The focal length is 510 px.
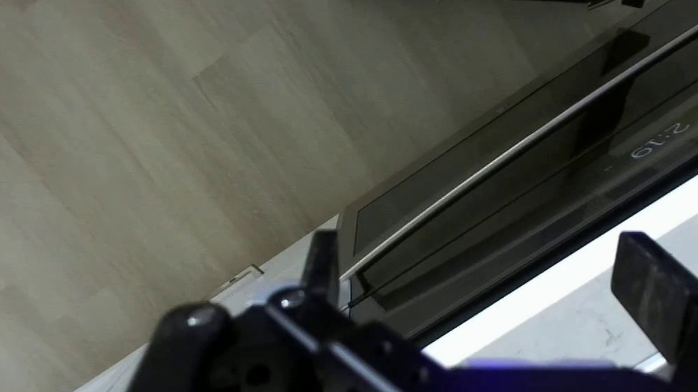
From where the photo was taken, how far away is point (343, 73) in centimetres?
122.9

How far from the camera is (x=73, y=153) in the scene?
1.299m

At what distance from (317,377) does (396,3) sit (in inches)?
47.09

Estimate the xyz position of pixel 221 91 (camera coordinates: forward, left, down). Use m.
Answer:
(1.252, 0.305, -0.252)

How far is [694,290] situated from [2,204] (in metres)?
1.533

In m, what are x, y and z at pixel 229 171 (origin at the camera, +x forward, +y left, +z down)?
(1.294, 0.294, -0.060)

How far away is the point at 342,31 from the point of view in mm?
1208

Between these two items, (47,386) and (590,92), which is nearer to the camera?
(590,92)

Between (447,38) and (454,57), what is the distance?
4.8cm

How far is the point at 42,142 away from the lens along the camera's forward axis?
129.5 cm

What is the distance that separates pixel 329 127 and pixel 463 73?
34.8cm

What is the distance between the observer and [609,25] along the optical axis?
1.174m

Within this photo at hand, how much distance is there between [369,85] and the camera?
123.2cm

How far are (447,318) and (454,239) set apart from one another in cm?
15.6

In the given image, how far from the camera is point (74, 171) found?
1.308 meters

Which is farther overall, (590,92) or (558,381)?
(590,92)

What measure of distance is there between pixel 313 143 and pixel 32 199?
2.348 feet

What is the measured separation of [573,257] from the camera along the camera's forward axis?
13.29 inches

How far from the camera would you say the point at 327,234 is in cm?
15.2

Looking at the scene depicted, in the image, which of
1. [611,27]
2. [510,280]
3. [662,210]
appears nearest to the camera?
[662,210]

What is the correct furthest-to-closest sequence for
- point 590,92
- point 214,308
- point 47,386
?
point 47,386 → point 590,92 → point 214,308

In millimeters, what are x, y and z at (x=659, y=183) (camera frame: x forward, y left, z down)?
(344, -216, -9)

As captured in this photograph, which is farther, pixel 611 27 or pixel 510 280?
pixel 611 27
